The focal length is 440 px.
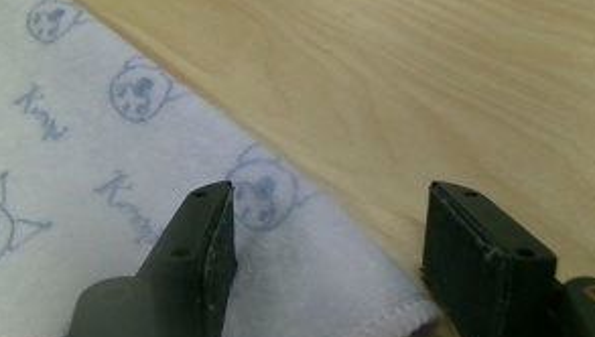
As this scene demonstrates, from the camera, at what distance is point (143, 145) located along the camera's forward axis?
0.132 m

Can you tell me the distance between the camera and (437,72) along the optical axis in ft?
0.463

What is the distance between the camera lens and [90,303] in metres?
0.063

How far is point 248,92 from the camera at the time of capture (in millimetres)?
147

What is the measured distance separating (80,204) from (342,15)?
10.7cm

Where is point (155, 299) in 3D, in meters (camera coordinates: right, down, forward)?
(-0.023, 0.021, 0.069)

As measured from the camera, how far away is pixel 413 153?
128 millimetres

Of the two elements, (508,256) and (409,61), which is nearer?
(508,256)

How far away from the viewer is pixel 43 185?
133 mm

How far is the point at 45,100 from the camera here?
0.513 ft

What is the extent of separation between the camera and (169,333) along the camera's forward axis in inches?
2.80

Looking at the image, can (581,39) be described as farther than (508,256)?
Yes

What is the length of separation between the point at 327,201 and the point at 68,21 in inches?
5.24

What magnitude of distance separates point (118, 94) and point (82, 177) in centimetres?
3.3

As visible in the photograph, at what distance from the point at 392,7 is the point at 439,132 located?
0.179 feet

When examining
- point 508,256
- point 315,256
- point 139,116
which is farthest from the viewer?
point 139,116

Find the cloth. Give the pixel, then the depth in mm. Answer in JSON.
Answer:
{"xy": [319, 301], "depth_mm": 90}

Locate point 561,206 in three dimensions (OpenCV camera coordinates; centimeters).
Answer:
(6.8, 1.0, 11.4)
